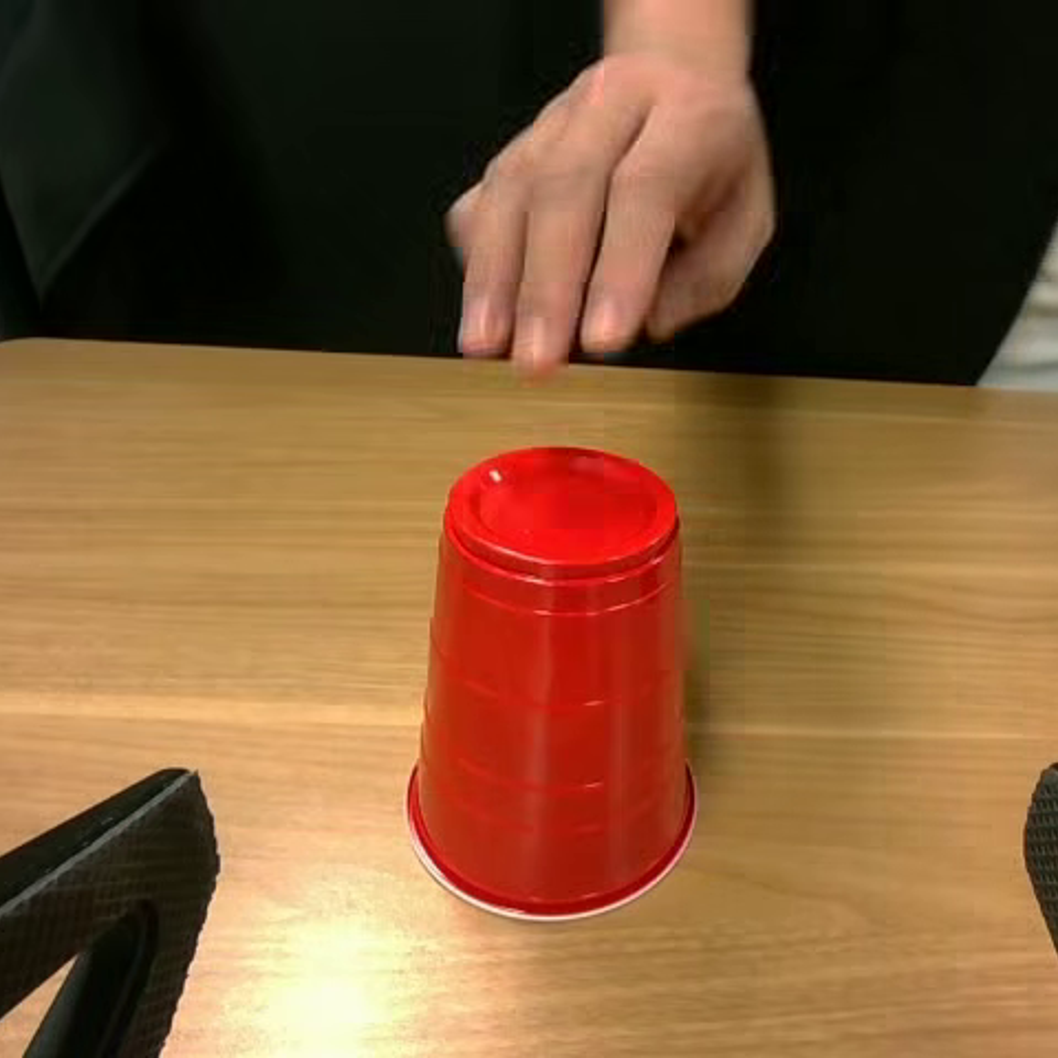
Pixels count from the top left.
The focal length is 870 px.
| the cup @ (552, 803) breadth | 68 mm |
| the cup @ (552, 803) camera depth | 226 mm |
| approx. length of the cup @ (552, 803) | 134 mm |
